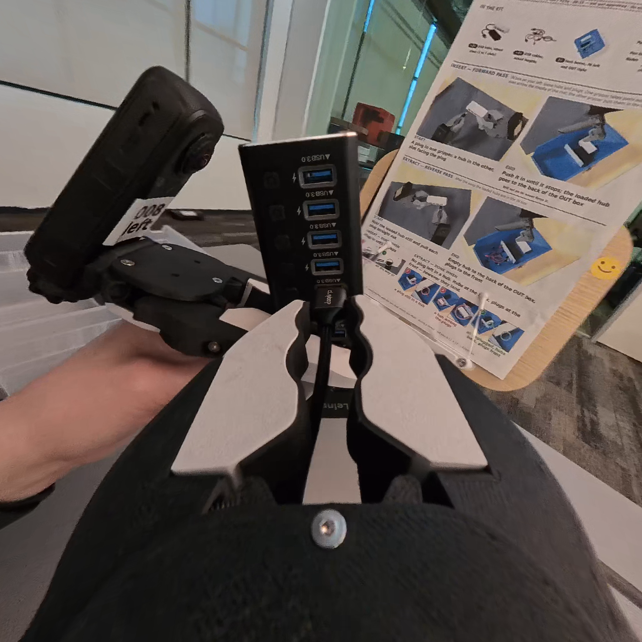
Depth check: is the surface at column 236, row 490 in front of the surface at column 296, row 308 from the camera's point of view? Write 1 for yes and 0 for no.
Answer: 1
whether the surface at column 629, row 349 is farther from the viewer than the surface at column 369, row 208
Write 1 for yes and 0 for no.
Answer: 1
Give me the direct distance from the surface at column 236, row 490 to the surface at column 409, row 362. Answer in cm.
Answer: 5.7 centimetres
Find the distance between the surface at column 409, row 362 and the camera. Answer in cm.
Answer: 9.0 centimetres
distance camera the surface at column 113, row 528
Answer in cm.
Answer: 5.6 centimetres
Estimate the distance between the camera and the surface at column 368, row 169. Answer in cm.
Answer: 367.1 centimetres
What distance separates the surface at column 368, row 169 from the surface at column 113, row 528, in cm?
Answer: 414.7 centimetres
